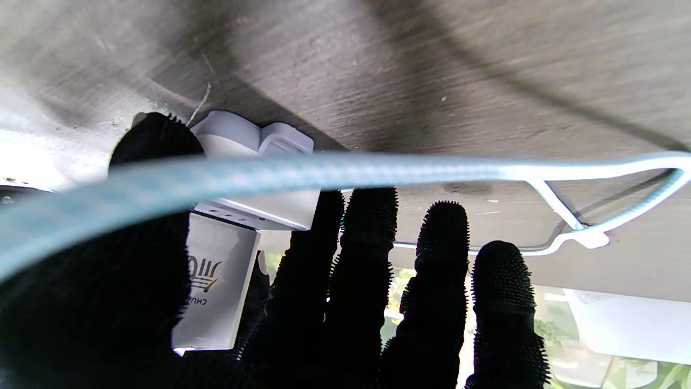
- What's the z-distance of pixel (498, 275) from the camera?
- 10.6 cm
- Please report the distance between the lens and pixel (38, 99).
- 11.5 cm
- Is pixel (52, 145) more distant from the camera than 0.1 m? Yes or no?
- yes
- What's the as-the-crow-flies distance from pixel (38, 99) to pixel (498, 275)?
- 19.0 cm
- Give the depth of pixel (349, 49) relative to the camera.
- 6.1 cm
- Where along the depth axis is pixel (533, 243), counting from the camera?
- 19.7 cm
